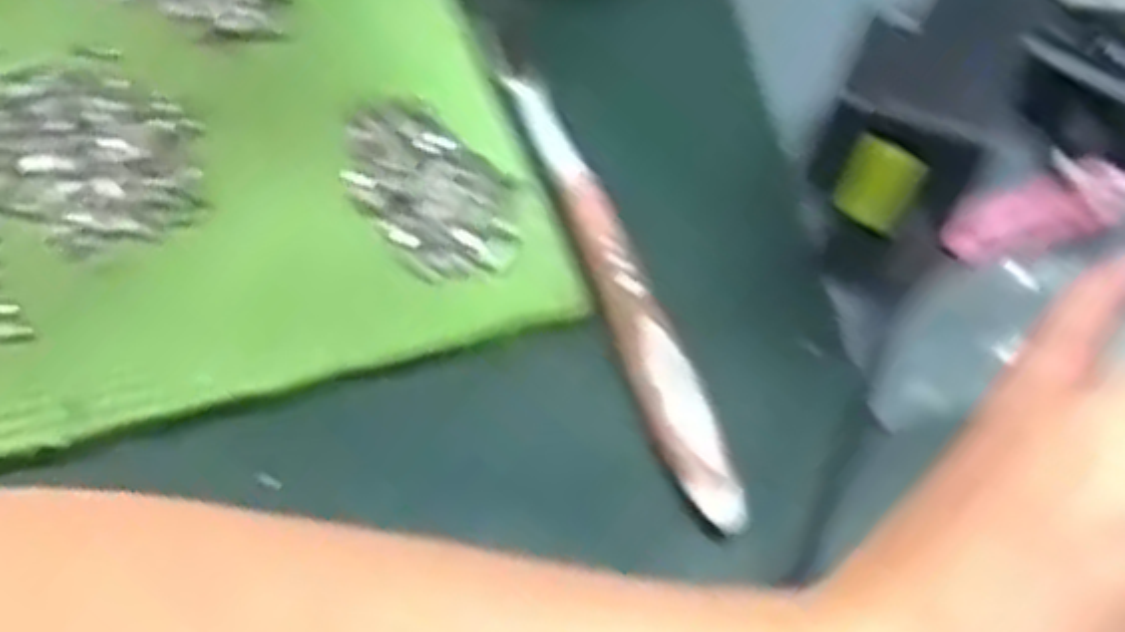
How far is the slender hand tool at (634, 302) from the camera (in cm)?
41.0
